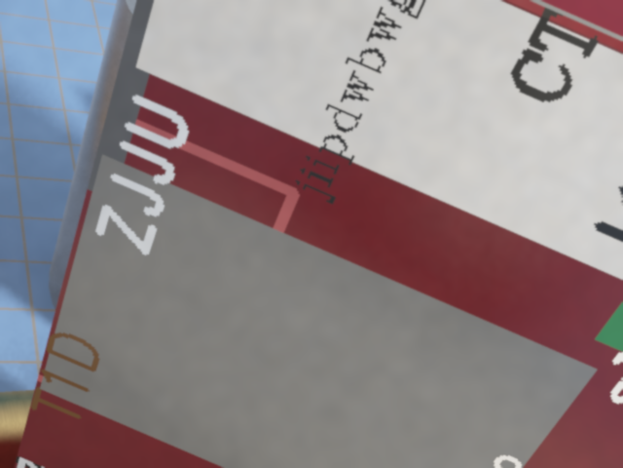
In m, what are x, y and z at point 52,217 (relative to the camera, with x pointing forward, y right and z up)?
(0.350, -0.087, 0.005)

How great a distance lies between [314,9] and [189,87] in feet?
0.07

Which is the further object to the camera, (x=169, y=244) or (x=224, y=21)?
(x=169, y=244)

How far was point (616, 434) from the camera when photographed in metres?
0.15

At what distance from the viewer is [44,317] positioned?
1.039ft

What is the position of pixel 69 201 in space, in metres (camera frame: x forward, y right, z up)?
(0.306, -0.071, 0.010)

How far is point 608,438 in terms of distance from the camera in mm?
152

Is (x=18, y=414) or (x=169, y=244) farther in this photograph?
(x=18, y=414)

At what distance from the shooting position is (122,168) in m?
0.14

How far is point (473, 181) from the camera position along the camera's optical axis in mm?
133

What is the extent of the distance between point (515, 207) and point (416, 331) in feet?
0.08

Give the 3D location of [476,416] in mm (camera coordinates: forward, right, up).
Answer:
(156, 25, -27)

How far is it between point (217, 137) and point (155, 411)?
2.17 inches

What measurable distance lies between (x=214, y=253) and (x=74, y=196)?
161mm

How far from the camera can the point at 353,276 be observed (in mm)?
146

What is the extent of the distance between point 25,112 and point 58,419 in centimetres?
23.1

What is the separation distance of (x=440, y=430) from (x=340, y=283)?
0.099ft

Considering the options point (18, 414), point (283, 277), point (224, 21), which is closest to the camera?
point (224, 21)

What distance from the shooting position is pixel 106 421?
17.6 centimetres

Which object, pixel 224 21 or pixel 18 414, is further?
pixel 18 414

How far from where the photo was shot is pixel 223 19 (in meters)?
0.13

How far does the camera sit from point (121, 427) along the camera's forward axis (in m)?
0.18

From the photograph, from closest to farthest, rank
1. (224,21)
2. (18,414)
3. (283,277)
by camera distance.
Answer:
(224,21), (283,277), (18,414)
